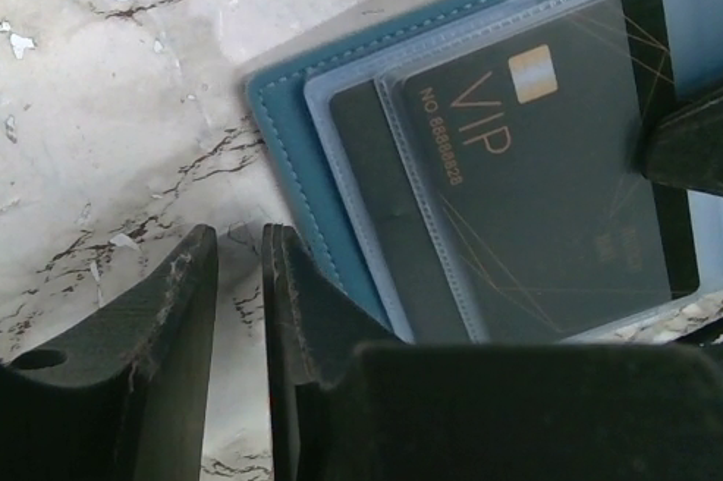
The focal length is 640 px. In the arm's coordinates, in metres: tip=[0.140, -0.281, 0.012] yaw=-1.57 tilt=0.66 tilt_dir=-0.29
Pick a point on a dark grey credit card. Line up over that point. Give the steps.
Dark grey credit card: pixel (566, 235)
Going straight down, the gripper lands at: (238, 231)
Gap right in the picture ≈ 0.075 m
Gap up in the picture ≈ 0.000 m
Picture right, in the arm's axes = (cos(yaw), sin(yaw)) = (cos(-1.57), sin(-1.57)) = (0.001, -1.000)
Picture up, in the arm's axes = (-sin(yaw), cos(yaw)) = (1.000, 0.001)
Move = gap right * picture right + gap up * picture up = 0.075 * (0.001, -1.000) + 0.000 * (1.000, 0.001) = (0.000, -0.075) m
New position = tip + move = (0.140, -0.281) + (0.000, -0.075) = (0.140, -0.356) m
Length of the move = sqrt(0.000^2 + (-0.075)^2) = 0.075 m
Lined up to begin with (within 0.02 m)? 0.075 >= 0.02, so no
